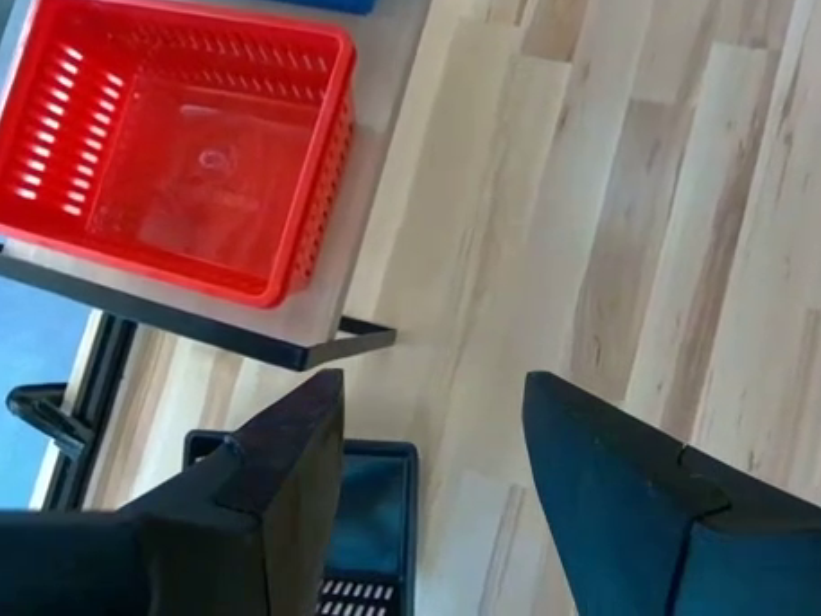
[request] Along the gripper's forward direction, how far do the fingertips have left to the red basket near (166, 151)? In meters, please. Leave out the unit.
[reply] 0.214
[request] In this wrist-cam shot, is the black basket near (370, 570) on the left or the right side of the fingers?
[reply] left
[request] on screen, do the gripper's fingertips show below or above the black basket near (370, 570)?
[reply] above
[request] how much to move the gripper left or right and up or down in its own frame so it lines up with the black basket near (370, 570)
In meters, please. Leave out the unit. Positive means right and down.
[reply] [-0.026, 0.255]
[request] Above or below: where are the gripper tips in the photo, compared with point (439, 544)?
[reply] above
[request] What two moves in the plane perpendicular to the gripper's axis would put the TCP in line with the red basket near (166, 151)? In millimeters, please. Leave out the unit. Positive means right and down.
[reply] [-129, -24]
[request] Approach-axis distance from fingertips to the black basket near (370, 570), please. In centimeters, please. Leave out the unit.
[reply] 21.3
